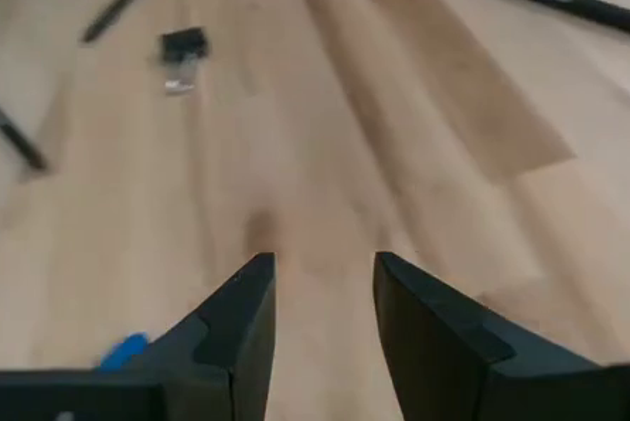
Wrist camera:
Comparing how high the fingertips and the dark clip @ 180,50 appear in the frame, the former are lower.
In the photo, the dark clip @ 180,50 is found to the left of the gripper.
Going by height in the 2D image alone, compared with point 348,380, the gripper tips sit higher.
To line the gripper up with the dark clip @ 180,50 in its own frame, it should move 0.09 meters left and 0.03 meters up.
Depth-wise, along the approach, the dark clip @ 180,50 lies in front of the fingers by 0.24 meters.
